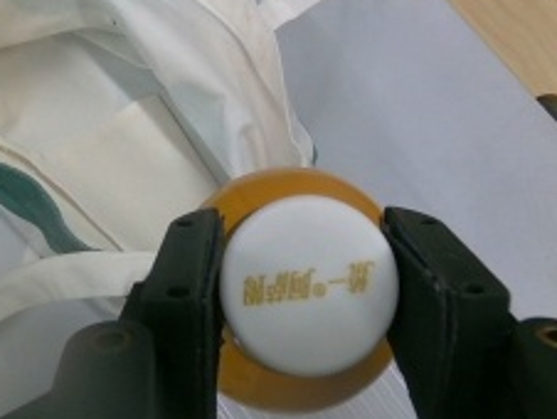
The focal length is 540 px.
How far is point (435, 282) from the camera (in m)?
0.078
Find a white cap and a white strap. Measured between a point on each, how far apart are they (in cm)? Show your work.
White cap: at (309, 277), depth ≈ 8.8 cm
White strap: at (82, 274), depth ≈ 26.6 cm
Difference in the image plane ≈ 9.6 cm
Depth difference = 26.6 - 8.8 = 17.8 cm
Total distance = sqrt(difference in the image plane^2 + depth difference^2) = sqrt(9.6^2 + 17.8^2) = 20.2 cm
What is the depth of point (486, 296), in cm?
7.3
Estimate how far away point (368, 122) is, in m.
0.414
